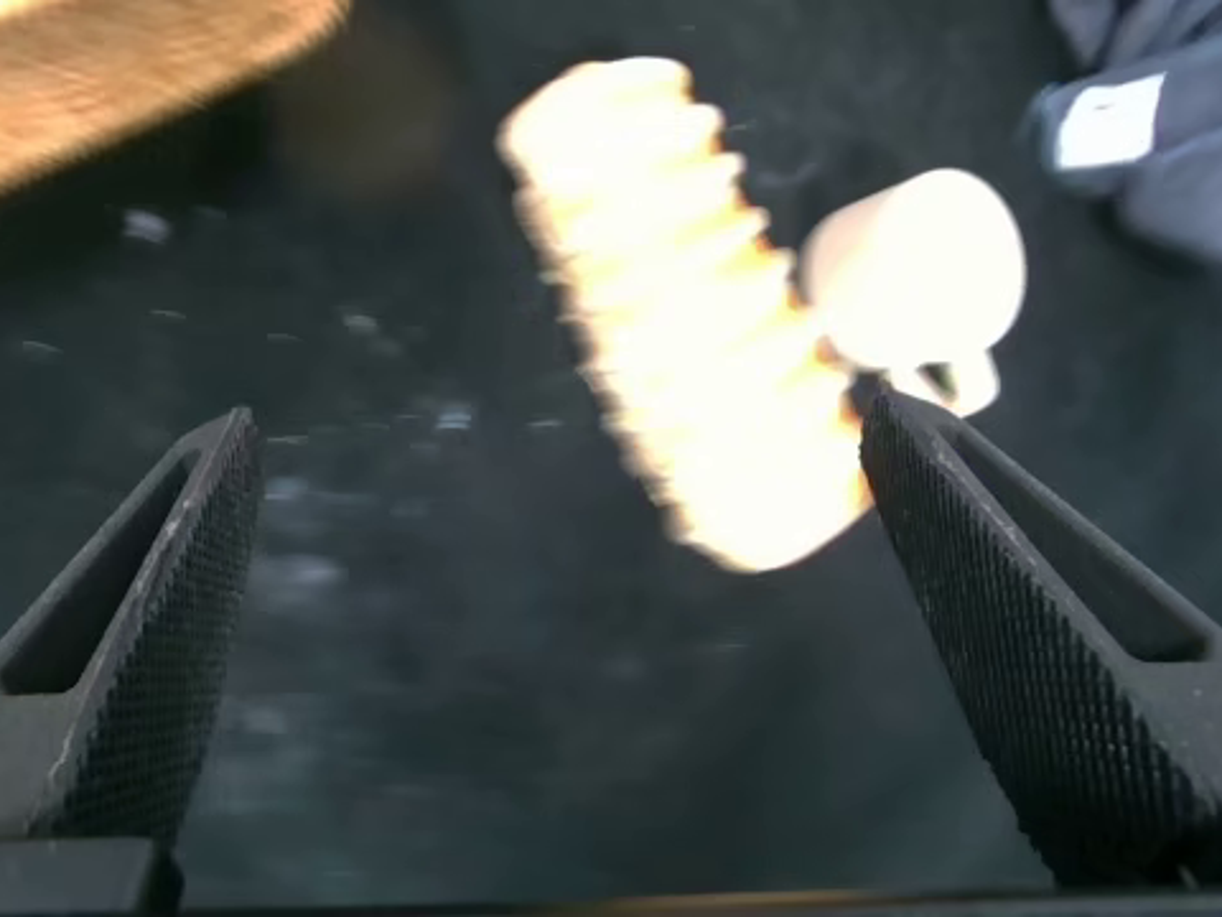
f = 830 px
If you're looking at the roll in the image and want to look at the cup next, which way do you shift your gaze, left or right? right
In the picture, if the roll slid a little to the right, would the sideways gap between the roll and the cup widen? no
